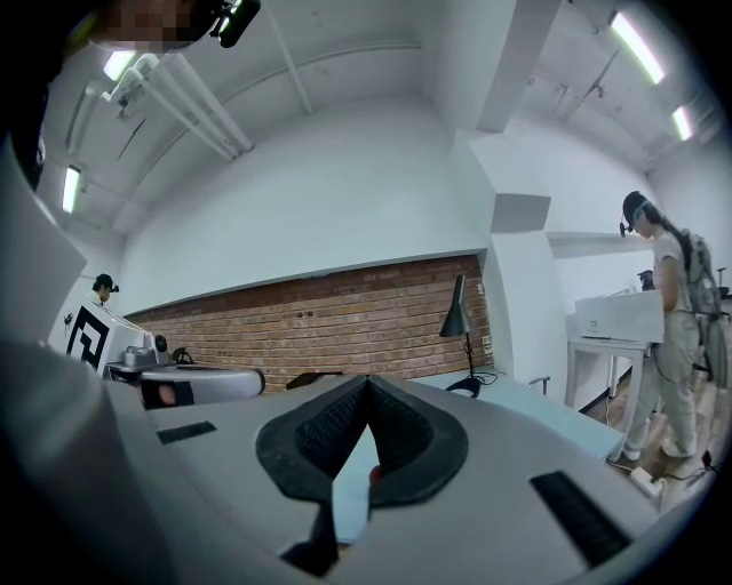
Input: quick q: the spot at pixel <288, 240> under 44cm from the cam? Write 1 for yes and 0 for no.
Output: 0
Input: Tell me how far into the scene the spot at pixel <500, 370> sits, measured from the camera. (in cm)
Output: 78.6cm
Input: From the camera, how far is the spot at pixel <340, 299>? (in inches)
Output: 40.4in
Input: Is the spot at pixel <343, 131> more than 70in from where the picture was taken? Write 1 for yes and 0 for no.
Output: 0
